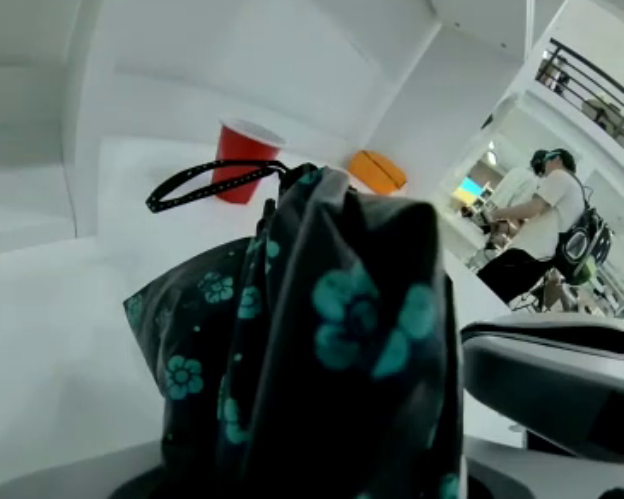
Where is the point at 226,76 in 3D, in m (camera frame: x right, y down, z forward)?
(-0.139, -0.290, 0.394)

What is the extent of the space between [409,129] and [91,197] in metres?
0.749

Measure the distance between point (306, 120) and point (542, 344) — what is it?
24.00 inches

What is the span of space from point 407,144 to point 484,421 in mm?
709

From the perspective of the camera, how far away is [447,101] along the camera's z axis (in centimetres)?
63.2

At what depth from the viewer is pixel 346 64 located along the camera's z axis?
1.761 feet

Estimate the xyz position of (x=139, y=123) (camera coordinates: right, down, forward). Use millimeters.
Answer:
(-249, -192, 336)

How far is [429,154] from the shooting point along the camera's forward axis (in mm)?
678

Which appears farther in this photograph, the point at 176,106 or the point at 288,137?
the point at 288,137

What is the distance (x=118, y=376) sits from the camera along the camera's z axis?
0.101 metres

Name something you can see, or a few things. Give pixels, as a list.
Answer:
- folded umbrella (323,380)

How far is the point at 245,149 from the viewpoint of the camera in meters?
0.254

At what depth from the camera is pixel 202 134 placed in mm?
423

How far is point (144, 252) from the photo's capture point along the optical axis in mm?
174

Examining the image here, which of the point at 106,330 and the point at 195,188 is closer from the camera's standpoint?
the point at 106,330

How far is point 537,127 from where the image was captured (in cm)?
361.7

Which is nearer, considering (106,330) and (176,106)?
(106,330)

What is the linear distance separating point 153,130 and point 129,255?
28.9 centimetres
